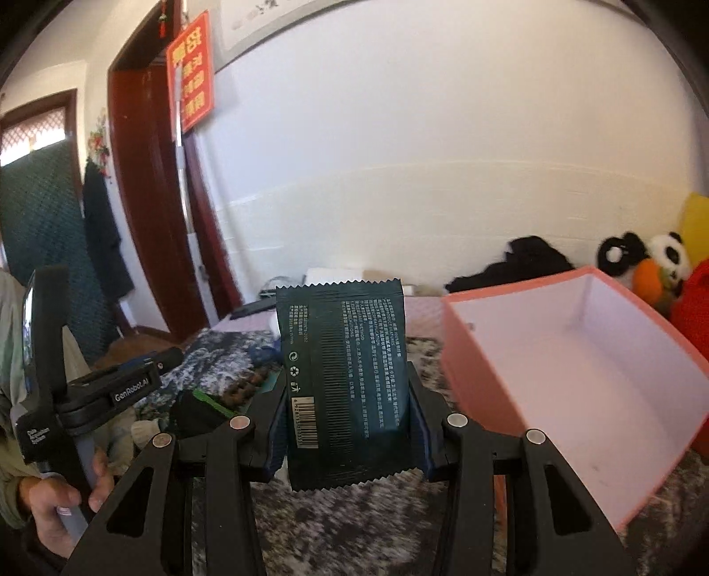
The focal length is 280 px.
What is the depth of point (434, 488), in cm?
23.7
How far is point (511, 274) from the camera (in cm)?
53.7
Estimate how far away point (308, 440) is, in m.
0.075
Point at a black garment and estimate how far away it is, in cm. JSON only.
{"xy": [119, 285], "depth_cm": 161.4}
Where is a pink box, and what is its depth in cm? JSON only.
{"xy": [567, 355], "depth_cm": 34.0}
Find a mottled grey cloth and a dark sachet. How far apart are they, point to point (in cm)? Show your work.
Mottled grey cloth: at (380, 527), depth ≈ 20.9 cm
Dark sachet: at (343, 344), depth ≈ 8.3 cm
Offset in the image plane ≈ 21.9 cm
Depth offset = 20.9 − 8.3 = 12.6 cm
Distance = √(offset in the image plane² + depth offset²) = √(21.9² + 12.6²) = 25.3 cm
